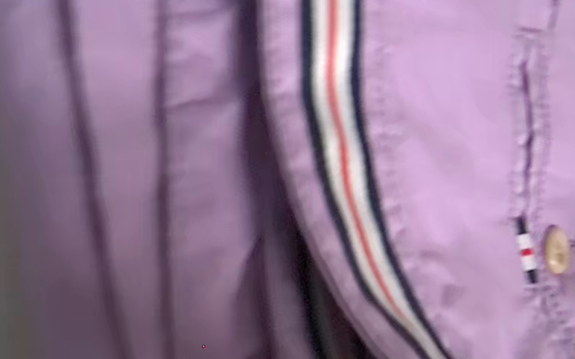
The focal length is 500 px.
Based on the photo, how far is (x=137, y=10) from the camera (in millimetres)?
95

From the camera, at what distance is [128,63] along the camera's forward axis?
9.4cm

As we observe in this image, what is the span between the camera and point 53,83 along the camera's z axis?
0.09m

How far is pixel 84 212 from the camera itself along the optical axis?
0.09 metres

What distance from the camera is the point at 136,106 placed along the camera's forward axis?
0.10 metres

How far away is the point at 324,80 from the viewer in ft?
0.33

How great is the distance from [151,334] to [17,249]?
0.101 feet

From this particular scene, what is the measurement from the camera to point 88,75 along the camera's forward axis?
3.58 inches

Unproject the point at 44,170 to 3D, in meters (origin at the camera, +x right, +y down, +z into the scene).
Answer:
(-0.047, -0.002, 0.090)

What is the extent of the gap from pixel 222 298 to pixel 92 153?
0.04m

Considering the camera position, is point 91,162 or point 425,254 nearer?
point 91,162

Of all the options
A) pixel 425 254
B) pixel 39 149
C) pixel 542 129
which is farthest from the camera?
pixel 542 129

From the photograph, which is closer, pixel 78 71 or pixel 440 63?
pixel 78 71

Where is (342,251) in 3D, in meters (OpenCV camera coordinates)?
(0.010, 0.013, 0.096)

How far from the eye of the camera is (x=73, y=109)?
91mm

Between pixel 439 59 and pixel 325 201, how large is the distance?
0.05 metres

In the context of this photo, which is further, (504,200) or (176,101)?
(504,200)

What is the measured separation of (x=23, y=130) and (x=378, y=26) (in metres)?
0.07

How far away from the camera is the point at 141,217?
0.10 meters

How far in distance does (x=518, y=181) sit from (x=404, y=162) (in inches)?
1.98

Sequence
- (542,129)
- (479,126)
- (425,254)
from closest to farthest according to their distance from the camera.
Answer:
(425,254) < (479,126) < (542,129)

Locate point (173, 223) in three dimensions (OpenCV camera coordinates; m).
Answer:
(-0.023, 0.008, 0.096)

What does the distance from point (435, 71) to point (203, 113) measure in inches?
2.30
